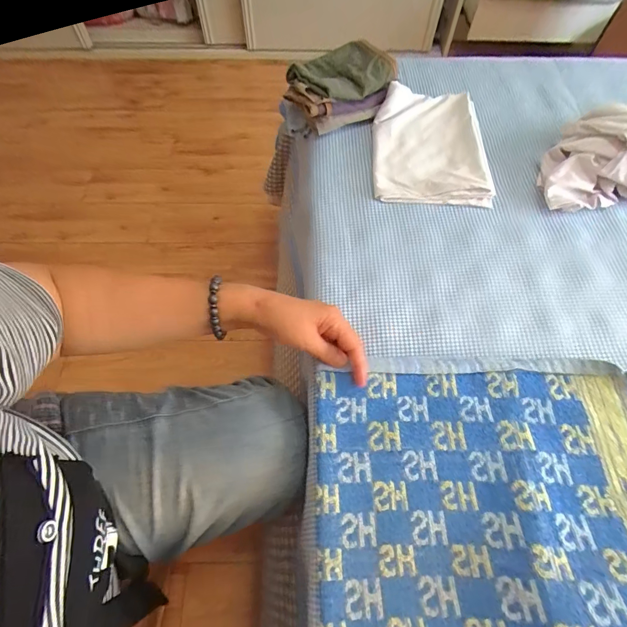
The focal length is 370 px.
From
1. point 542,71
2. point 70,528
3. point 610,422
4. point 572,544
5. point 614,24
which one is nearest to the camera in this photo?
point 70,528

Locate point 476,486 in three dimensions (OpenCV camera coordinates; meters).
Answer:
(0.159, 0.169, 0.362)

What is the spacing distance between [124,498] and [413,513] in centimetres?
29.2

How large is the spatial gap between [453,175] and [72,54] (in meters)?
1.36

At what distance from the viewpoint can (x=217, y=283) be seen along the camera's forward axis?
0.38m

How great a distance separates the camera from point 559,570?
1.025 feet

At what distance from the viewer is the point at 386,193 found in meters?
0.51

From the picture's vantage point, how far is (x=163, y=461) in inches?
14.94

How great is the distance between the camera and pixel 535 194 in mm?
528

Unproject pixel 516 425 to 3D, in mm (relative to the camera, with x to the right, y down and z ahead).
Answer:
(208, 115, 378)

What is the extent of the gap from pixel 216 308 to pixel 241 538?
61.3 cm

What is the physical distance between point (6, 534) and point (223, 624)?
0.67m

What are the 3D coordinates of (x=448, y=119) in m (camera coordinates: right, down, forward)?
(0.209, -0.301, 0.575)

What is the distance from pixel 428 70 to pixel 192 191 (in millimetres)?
847

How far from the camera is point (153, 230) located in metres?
1.21

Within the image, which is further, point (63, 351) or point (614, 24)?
point (614, 24)

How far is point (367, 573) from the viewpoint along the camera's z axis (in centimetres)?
33.3

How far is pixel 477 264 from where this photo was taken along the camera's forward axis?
577 mm

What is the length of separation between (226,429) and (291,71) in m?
0.51

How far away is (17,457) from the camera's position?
22.6 centimetres

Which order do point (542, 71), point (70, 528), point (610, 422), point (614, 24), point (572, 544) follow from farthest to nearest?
point (614, 24) → point (542, 71) → point (610, 422) → point (572, 544) → point (70, 528)

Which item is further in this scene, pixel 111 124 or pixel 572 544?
pixel 111 124
